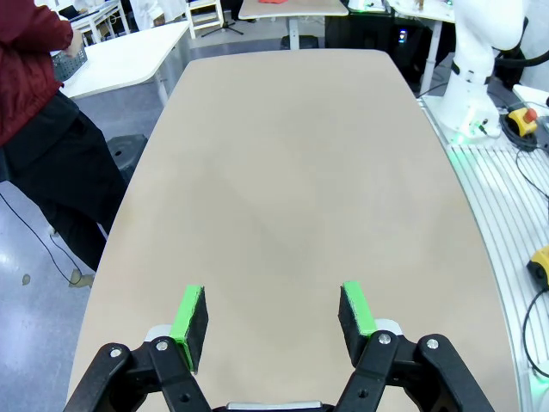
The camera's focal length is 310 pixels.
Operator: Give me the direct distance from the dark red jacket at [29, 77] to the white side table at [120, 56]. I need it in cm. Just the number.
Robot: 62.5
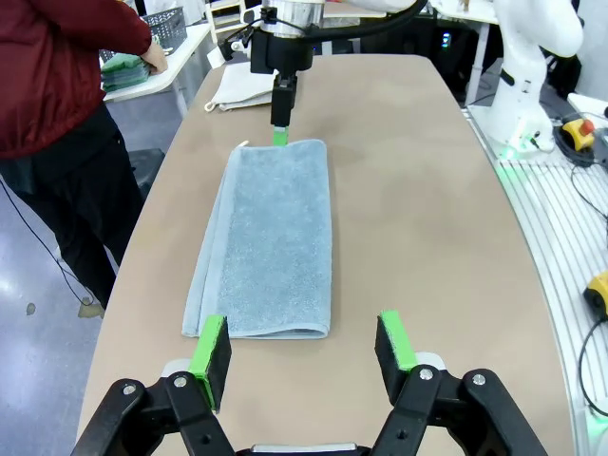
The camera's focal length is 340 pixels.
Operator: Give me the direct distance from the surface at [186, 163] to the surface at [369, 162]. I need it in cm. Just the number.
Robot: 32.4
